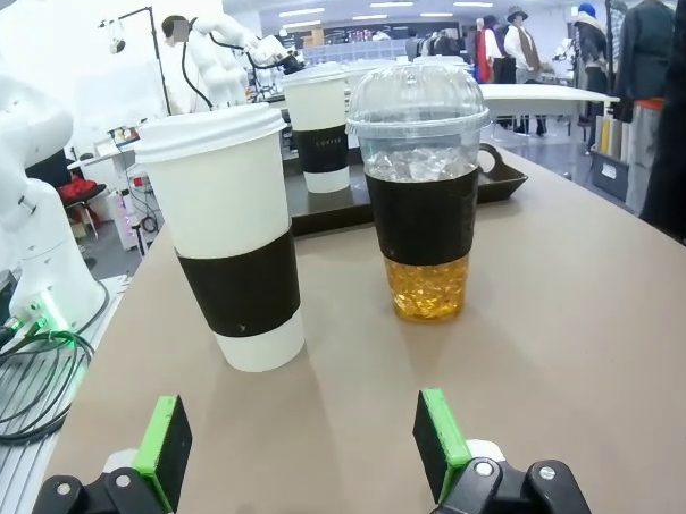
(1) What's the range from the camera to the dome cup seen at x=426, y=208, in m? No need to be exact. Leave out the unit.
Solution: 0.24
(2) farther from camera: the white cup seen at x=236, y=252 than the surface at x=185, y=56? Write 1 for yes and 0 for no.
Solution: 0
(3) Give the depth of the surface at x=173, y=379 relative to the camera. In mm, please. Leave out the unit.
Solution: 269
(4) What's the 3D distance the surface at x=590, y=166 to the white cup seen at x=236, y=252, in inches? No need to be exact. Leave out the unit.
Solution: 157
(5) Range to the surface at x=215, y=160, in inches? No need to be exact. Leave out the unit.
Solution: 8
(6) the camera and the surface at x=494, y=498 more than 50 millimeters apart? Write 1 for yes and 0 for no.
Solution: 1
